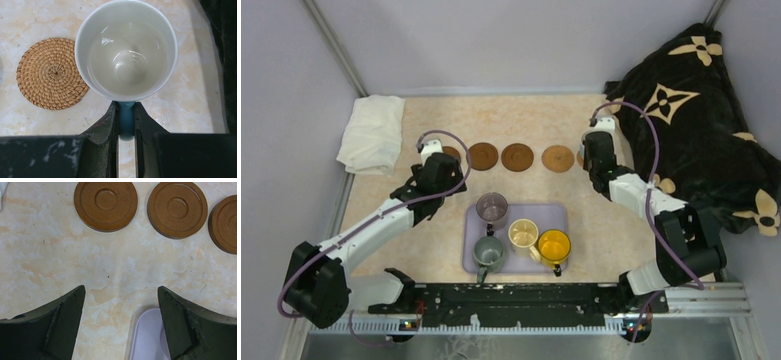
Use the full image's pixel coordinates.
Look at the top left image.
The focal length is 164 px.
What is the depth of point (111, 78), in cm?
15.1
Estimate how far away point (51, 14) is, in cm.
25.2
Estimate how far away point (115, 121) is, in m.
0.097
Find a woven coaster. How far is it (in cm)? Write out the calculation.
Location: (52, 73)
Opposite edges: (39, 41), (60, 109)
Apparent span = sqrt((60 - 39)^2 + (109 - 41)^2) = 71 px
True span: about 10.6 cm
Depth = focal length * true span / apparent span = 164 * 10.6 / 71 = 24.5 cm
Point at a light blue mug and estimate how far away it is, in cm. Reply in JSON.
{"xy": [125, 50], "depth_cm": 15.5}
